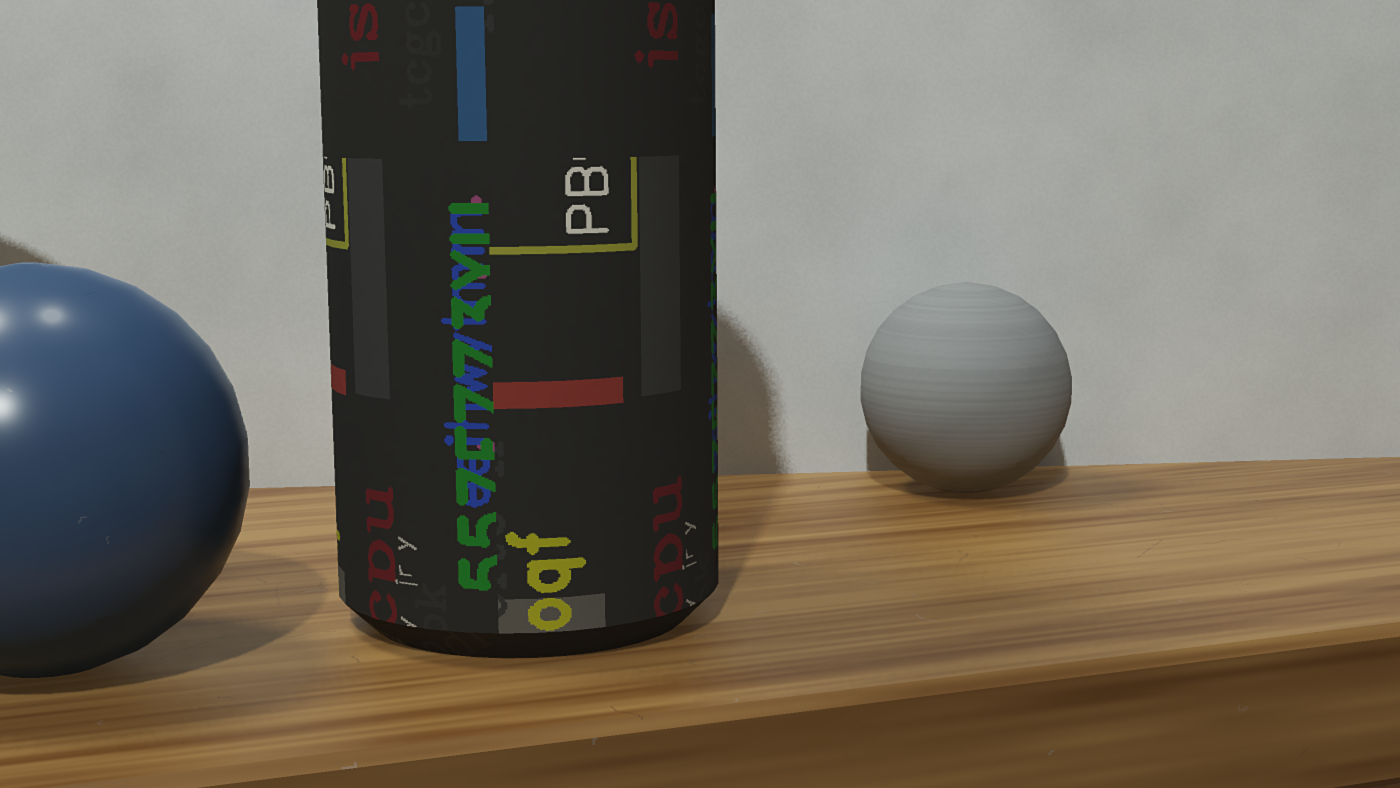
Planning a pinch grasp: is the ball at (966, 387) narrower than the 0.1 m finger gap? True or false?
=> True
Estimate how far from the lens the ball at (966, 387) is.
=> 0.423 m
